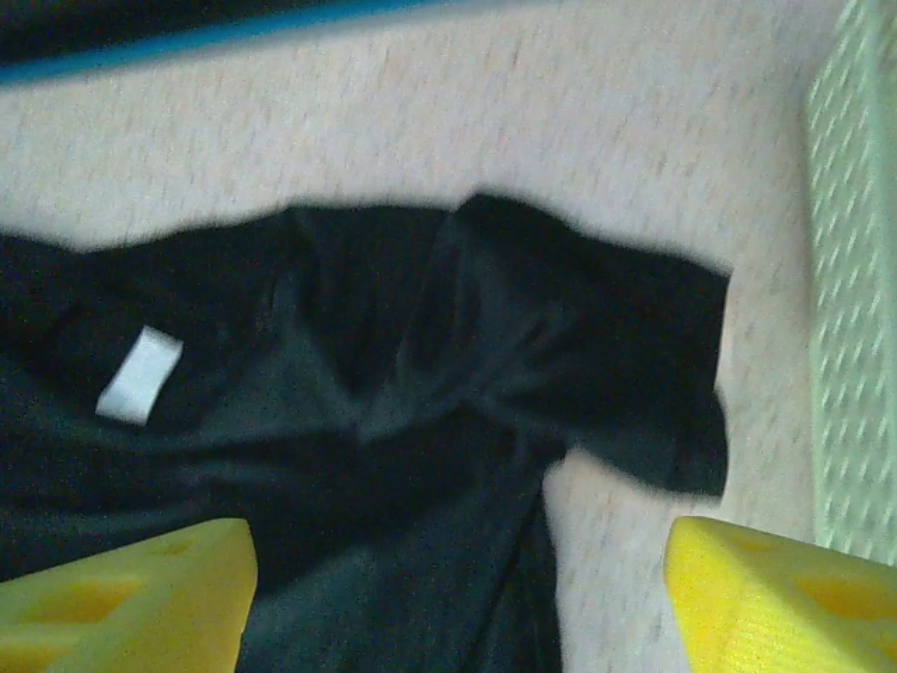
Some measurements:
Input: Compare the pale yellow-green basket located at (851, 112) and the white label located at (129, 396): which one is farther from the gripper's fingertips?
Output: the white label
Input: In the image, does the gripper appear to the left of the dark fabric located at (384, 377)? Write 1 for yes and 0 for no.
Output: 0
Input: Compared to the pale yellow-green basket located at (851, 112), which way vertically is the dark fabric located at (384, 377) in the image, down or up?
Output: down
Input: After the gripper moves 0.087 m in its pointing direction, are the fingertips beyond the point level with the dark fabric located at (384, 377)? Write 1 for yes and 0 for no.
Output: 0
